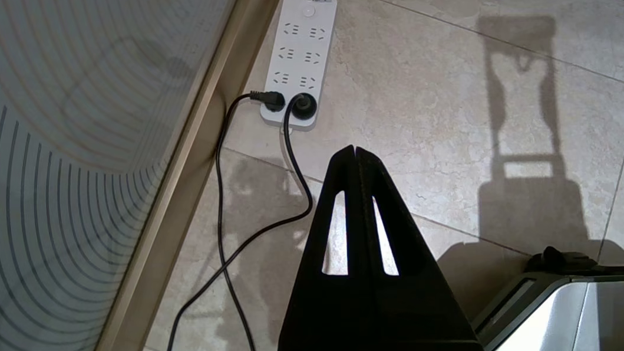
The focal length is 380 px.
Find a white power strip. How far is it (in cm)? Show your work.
Position in the image: (310, 6)
Edge pixels: (272, 55), (326, 63)
Size in the image = √((326 − 272)² + (63 − 55)²) = 55 px
Physical size ≈ 8.6 cm
Distance = focal length × physical size ÷ size in the image = 380 × 8.6 ÷ 55 = 59.4 cm
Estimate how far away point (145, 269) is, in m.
0.492
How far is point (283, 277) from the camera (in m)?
0.595
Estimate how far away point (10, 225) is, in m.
0.285
